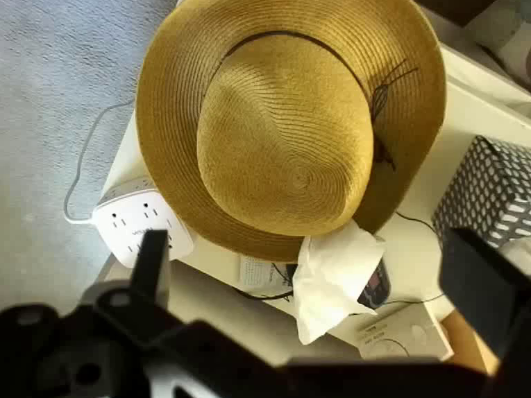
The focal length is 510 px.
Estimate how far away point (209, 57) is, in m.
0.501
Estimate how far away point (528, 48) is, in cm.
80.5
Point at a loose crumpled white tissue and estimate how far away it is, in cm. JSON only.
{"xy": [338, 277], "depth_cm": 52.5}
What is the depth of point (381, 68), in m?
0.470
